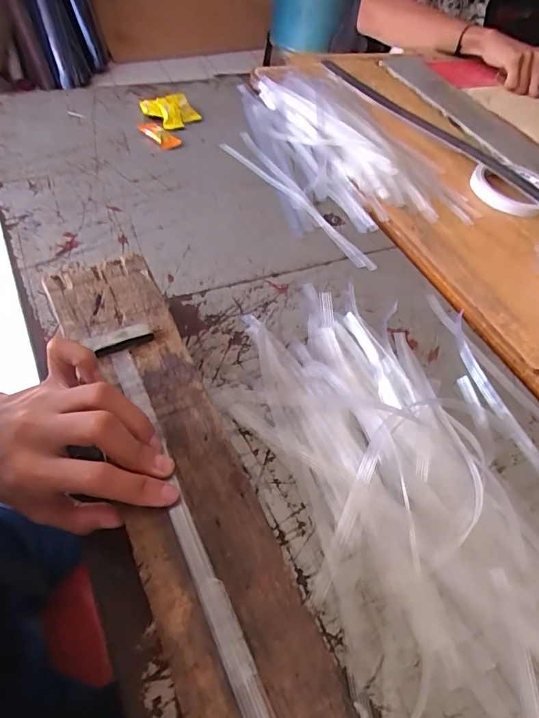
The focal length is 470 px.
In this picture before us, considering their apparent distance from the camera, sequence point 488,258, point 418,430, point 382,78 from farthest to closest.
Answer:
point 382,78 > point 488,258 > point 418,430

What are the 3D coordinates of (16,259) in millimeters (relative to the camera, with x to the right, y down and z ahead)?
(-213, -84, 399)

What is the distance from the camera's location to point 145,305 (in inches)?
12.71

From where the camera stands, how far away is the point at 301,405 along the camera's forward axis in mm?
332

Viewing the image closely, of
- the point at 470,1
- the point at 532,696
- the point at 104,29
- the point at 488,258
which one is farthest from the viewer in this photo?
the point at 104,29

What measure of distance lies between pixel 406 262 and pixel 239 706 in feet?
1.281

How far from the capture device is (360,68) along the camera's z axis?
0.730m

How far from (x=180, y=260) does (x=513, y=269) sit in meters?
0.325

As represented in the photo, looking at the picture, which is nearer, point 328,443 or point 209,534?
point 209,534

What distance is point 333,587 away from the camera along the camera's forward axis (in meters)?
0.276

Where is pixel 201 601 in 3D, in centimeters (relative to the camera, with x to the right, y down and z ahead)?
(-3.2, 11.3, 22.1)

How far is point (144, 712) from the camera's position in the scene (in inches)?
9.15

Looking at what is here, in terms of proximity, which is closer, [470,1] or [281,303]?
[281,303]

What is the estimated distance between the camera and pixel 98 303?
12.55 inches

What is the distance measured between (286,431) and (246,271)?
0.167 meters

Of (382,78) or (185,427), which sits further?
(382,78)

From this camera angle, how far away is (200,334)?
37.7cm

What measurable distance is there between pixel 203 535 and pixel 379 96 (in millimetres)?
650

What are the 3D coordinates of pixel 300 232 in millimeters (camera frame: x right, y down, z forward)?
(31, -127, 473)

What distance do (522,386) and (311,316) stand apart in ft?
0.604

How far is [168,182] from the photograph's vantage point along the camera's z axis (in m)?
0.494

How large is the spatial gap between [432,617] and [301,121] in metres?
0.540

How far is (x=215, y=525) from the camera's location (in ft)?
0.790
